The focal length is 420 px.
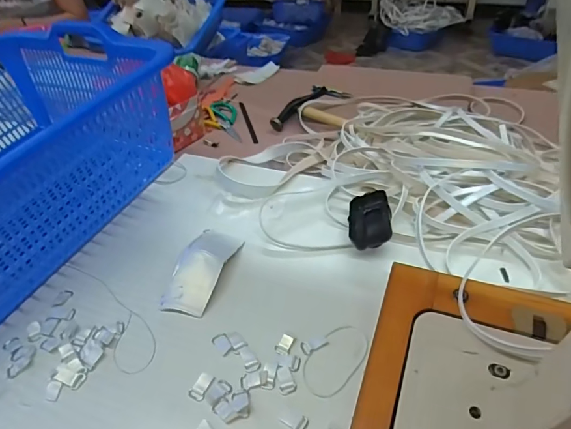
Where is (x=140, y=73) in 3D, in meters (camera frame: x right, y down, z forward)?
(-0.173, -0.168, 0.497)

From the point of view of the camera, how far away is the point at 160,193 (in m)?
0.664

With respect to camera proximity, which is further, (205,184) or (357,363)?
(205,184)

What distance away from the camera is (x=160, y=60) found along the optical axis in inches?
20.26

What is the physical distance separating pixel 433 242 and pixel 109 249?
0.438 meters

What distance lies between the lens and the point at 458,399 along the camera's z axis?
36.2 cm

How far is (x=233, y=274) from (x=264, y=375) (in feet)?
0.451

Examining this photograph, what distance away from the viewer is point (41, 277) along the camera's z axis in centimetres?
48.4

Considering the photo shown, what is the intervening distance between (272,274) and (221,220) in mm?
133

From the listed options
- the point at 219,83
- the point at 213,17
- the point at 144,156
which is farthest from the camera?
the point at 213,17

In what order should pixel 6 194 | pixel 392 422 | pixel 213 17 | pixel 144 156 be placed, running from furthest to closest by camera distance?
1. pixel 213 17
2. pixel 144 156
3. pixel 6 194
4. pixel 392 422

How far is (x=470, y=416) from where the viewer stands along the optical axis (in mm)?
352

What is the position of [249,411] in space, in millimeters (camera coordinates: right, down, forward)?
(-33, 182, 384)

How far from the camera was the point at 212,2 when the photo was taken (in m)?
1.415

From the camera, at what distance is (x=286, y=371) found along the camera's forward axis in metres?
0.412

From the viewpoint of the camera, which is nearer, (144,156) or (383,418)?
(383,418)

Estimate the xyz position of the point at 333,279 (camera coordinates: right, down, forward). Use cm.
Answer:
(5.7, 7.7, 49.6)

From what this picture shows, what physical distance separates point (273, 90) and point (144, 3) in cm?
58.3

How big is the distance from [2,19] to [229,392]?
1738 millimetres

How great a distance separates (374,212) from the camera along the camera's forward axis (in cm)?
57.0

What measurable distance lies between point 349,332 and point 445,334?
0.095m

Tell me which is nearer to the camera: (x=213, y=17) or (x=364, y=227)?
(x=364, y=227)

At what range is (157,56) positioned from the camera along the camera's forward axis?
0.511 meters
